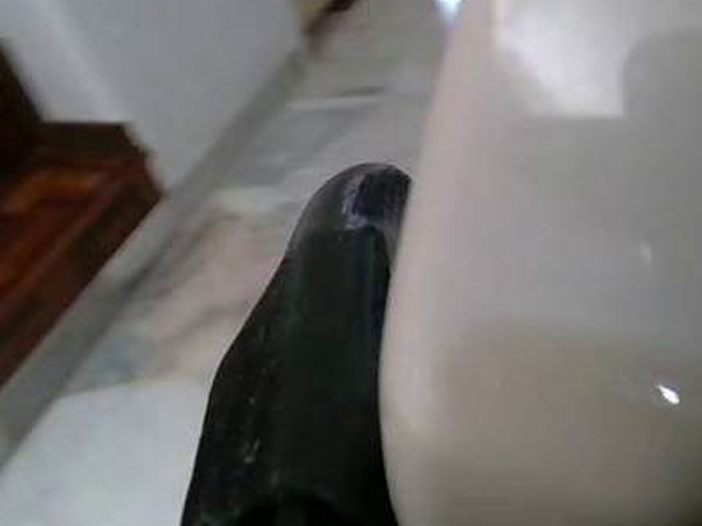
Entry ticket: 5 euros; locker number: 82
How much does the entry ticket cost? 5 euros
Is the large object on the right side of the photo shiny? Yes, it is.
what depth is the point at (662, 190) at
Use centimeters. About 6.3 centimetres
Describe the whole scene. A black finger with a rounded, scuffed tip points up the middle of the view, next to a smooth, glossy white surface that fills the right side. Behind them is a pale floor with grey and tan patches, running along a white wall. Something reddish-brown that looks like wood is on the left, and the background is blurry.
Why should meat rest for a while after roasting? Resting helps the meat keep its juices when it is sliced.
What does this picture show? It shows a black, rounded gripper finger beside a large glossy white object, with a floor and wall behind them.
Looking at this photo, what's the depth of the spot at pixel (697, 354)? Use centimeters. About 6.6 centimetres
